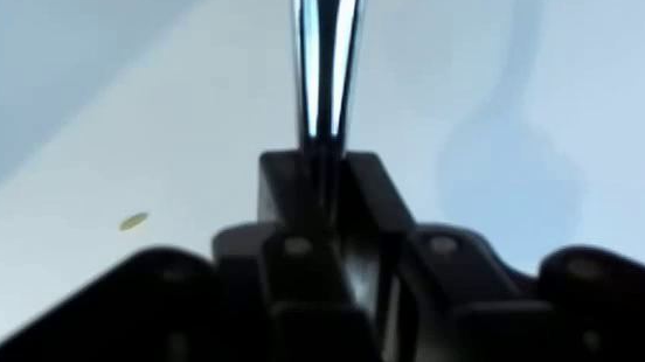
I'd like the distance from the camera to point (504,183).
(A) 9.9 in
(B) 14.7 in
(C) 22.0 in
(A) 9.9 in
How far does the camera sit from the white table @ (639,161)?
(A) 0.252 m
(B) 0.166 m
(A) 0.252 m
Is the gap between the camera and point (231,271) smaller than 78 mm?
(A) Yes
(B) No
(B) No
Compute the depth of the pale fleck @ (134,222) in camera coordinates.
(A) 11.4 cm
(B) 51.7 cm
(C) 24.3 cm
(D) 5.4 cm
(C) 24.3 cm
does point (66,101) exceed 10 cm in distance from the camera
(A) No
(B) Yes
(B) Yes
